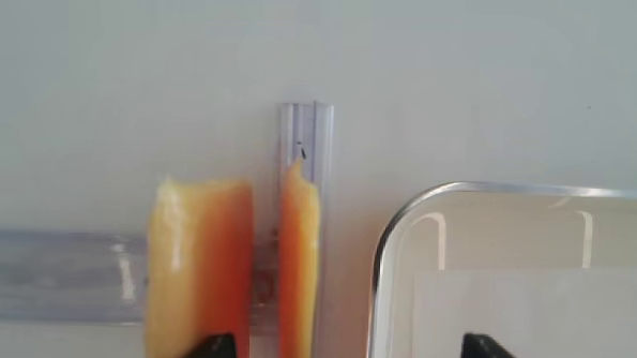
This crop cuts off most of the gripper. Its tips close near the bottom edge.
Quick sanity check: is the cheese slice near (301, 211) closer than 3.2 inches to the end effector tips? (Y/N) Y
